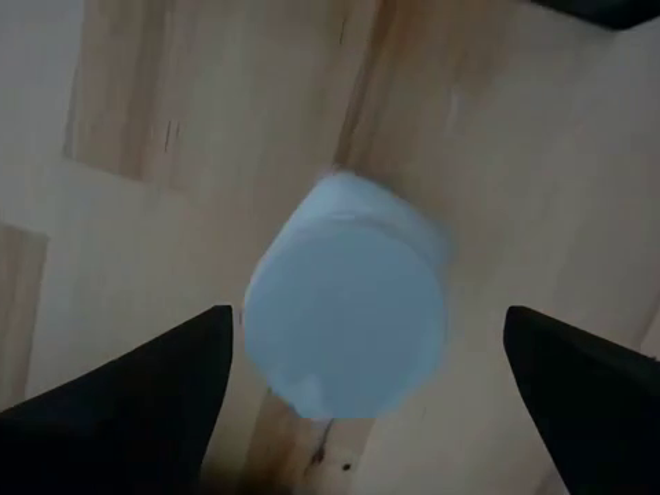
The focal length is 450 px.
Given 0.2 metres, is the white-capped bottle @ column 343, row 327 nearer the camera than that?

yes

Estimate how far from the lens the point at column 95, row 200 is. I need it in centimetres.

16.2 centimetres

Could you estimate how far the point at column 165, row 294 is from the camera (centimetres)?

17.0 centimetres

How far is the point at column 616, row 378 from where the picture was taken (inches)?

2.8 inches

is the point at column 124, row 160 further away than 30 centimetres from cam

no

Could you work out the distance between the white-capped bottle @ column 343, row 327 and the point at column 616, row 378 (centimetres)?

4.6 centimetres

